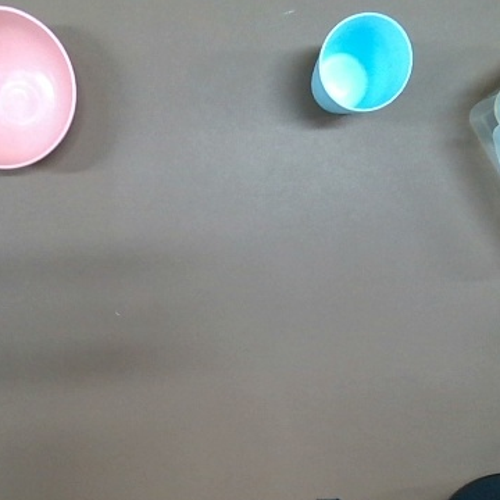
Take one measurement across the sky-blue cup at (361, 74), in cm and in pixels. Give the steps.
Real span ≈ 8.8 cm
Edges: (361, 13), (361, 111)
Span in pixels = 111 − 13 = 98 px
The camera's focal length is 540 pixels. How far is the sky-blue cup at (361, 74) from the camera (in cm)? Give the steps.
Depth = focal length × real span / span in pixels = 540 × 8.8 / 98 = 48.5 cm
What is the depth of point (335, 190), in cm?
53.4
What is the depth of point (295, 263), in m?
0.550
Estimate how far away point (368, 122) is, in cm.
52.0
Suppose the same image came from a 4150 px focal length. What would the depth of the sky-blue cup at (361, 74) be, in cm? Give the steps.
Depth = focal length × real span / span in pixels = 4150 × 8.8 / 98 = 372.7 cm
